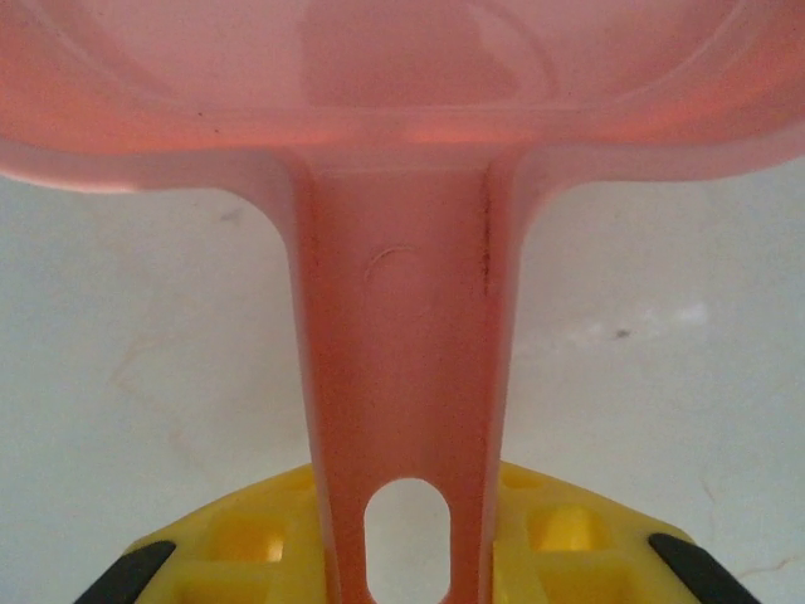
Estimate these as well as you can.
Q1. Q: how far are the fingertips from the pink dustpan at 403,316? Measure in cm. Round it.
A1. That's about 5 centimeters.

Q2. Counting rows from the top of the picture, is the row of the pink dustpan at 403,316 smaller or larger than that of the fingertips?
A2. The row number is smaller for the pink dustpan at 403,316.

